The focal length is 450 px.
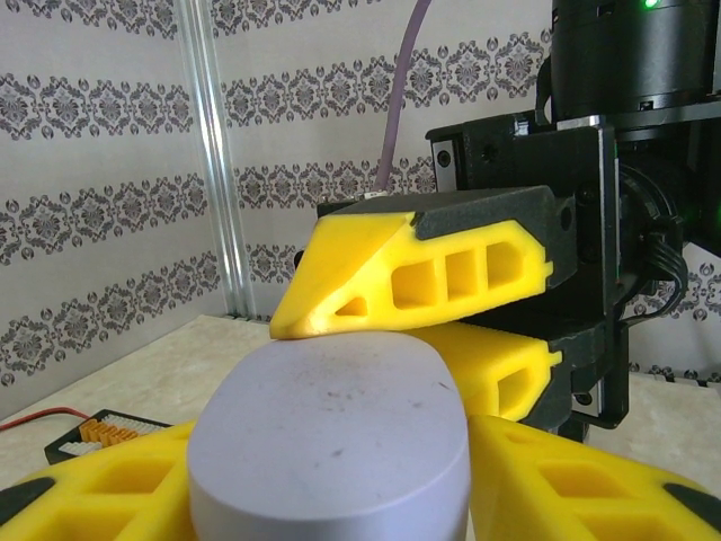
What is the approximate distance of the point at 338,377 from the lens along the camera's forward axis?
0.072m

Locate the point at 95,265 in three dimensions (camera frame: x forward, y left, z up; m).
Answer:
(0.588, 0.344, 0.012)

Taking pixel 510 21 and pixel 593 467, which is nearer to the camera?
pixel 593 467

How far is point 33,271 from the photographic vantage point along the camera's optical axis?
1.707 ft

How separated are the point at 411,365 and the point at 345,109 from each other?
1.994 ft

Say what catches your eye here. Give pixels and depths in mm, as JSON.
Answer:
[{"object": "lavender case", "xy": [329, 418], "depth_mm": 63}]

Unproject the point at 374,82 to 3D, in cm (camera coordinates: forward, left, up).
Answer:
(59.8, -2.9, 25.9)

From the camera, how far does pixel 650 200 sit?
0.154 meters

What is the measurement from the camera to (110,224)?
0.604 m

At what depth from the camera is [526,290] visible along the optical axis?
0.344 feet

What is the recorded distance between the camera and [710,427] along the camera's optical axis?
0.392 metres

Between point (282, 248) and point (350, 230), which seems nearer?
point (350, 230)

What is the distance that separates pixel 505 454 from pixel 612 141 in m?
0.084

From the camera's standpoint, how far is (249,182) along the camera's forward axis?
74.5 cm

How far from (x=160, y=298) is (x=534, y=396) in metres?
0.667

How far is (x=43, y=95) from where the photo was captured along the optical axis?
0.517m

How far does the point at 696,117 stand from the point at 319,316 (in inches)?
6.26

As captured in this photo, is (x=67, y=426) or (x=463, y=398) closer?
(x=463, y=398)
